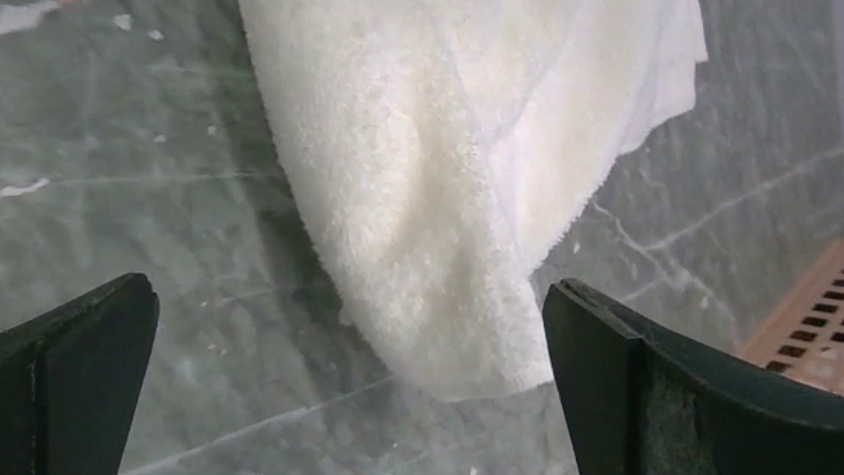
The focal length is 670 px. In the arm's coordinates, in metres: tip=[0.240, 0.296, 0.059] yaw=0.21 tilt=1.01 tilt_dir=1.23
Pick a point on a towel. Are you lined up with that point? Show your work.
Towel: at (477, 29)
Going straight down, the gripper lands at: (232, 266)
Offset right in the image: about 0.077 m
Offset up in the image: about 0.074 m
Image right, in the arm's axes = (cos(yaw), sin(yaw)) = (cos(0.21), sin(0.21)) = (0.978, 0.208)
Image up, in the arm's axes = (-sin(yaw), cos(yaw)) = (-0.208, 0.978)
Move = offset right * image right + offset up * image up = 0.077 * (0.978, 0.208) + 0.074 * (-0.208, 0.978) = (0.060, 0.088) m
Goal = tip + move = (0.240, 0.296) + (0.060, 0.088) = (0.300, 0.384) m
Length of the move = sqrt(0.060^2 + 0.088^2) = 0.107 m
Lined up (within 0.02 m)? 0.107 >= 0.02, so no
